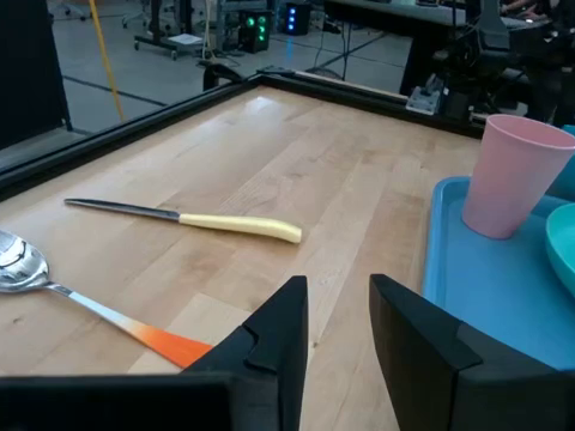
The spoon is positioned to the gripper's left.
Measured sideways from the fingers, the position of the knife is two inches left.
Along the gripper's pointing direction, the knife lies ahead of the fingertips by nine inches.
